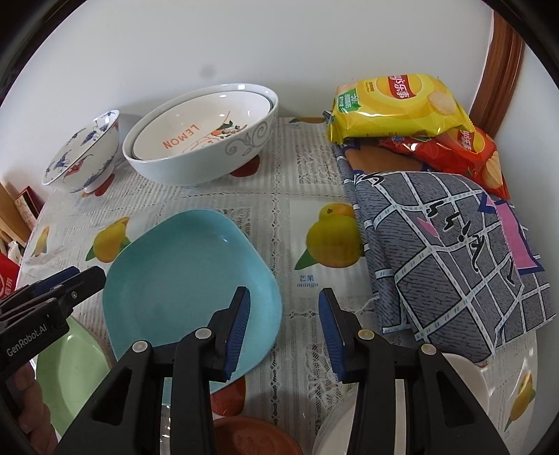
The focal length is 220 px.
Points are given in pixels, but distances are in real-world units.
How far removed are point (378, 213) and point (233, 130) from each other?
0.733 feet

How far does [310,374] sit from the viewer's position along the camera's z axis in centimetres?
13.2

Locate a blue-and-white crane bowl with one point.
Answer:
(84,154)

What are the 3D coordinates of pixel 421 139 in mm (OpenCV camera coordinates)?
(173, -125, 209)

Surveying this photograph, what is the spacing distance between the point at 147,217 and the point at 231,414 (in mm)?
207

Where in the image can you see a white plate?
(470, 383)

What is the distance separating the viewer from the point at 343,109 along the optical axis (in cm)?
21.2

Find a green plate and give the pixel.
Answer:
(66,368)

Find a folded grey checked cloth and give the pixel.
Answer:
[451, 256]

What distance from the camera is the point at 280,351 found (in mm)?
142

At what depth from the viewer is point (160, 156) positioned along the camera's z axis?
0.777 feet

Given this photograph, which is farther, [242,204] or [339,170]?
[339,170]

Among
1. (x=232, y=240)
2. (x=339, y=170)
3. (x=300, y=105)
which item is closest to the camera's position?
(x=232, y=240)

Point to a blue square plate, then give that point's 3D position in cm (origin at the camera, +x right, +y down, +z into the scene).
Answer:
(182,277), at (-8.4, 3.2, 16.3)

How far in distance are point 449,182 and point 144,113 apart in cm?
46.8

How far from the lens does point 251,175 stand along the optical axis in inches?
9.28

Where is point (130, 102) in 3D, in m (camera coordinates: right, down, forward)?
(-0.275, -0.244, 0.255)

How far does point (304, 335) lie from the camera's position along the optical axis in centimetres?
14.8

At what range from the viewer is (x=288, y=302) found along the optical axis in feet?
0.531

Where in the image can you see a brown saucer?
(255, 438)

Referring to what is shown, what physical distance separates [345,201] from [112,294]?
0.778ft

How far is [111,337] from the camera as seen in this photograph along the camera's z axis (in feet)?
0.377

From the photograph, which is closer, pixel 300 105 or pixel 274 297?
pixel 274 297
